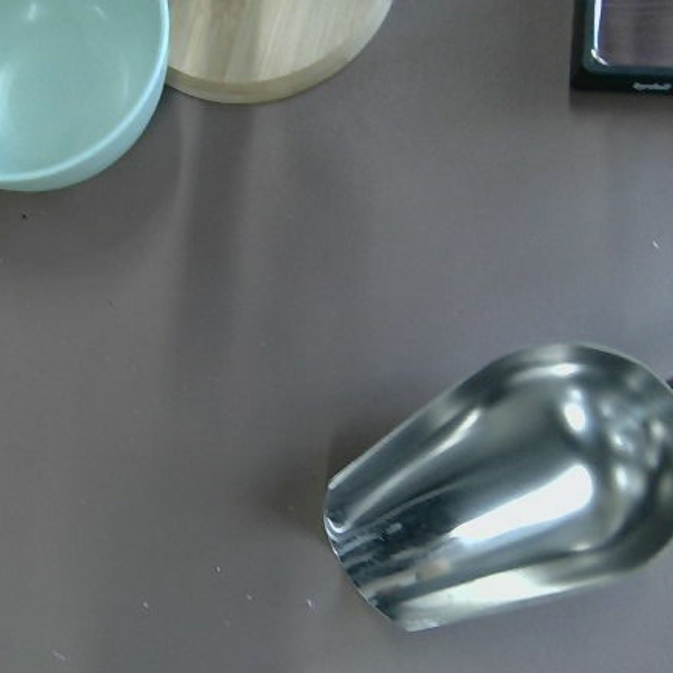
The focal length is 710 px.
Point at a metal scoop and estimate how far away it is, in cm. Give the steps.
Location: (542, 478)
Edges: (503, 357), (564, 594)
Size in the image = √((564 - 503)² + (594 - 357)²) = 245 px
Physical size ≈ 10.0 cm
Depth = focal length · physical size / size in the image = 710 · 10.0 / 245 = 29.0 cm
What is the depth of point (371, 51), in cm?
35.0
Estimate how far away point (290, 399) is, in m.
0.334
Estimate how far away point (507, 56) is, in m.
0.342
